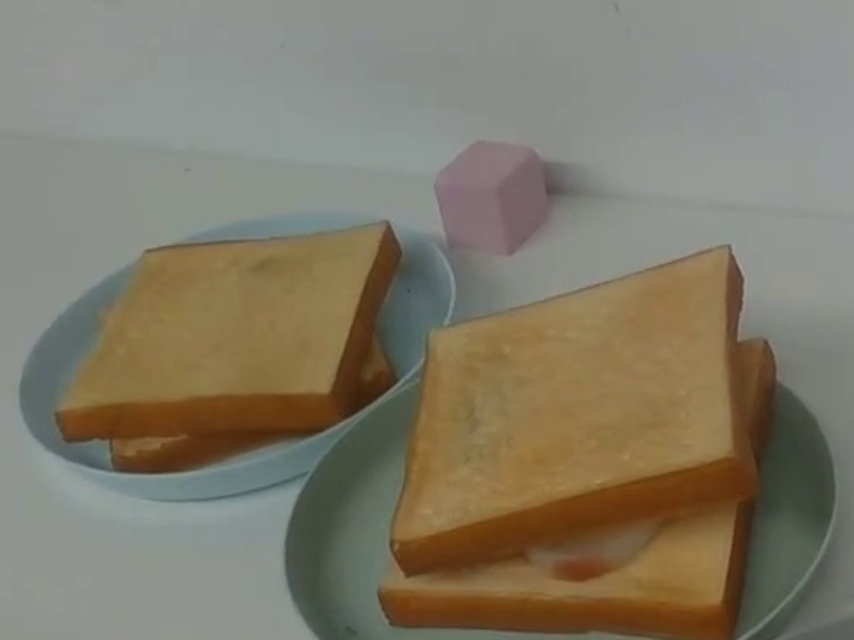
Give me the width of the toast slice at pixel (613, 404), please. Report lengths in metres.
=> About 0.111 m.
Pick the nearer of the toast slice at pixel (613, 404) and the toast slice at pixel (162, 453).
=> The toast slice at pixel (613, 404).
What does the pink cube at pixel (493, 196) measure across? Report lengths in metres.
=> About 0.049 m.
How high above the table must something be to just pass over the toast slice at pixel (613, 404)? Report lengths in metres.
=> About 0.062 m.
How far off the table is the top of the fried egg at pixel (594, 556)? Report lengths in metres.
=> About 0.029 m.
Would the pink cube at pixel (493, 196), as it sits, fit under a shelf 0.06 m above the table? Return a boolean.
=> True
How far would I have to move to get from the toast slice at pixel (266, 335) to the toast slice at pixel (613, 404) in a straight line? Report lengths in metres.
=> About 0.171 m.
